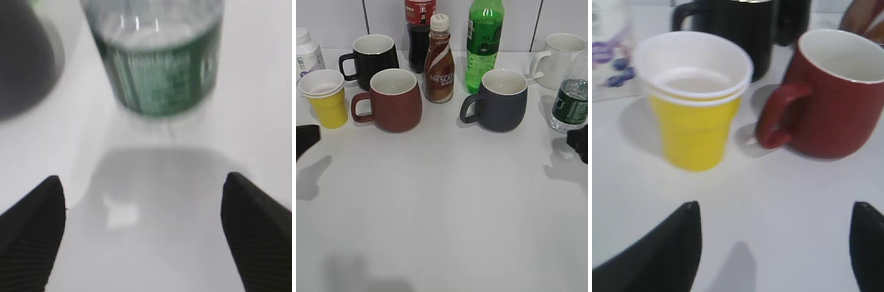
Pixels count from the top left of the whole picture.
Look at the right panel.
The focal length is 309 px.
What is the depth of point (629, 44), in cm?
25.0
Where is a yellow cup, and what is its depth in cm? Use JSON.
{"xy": [693, 101], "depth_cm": 17.9}
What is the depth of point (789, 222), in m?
0.221
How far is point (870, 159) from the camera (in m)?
0.280
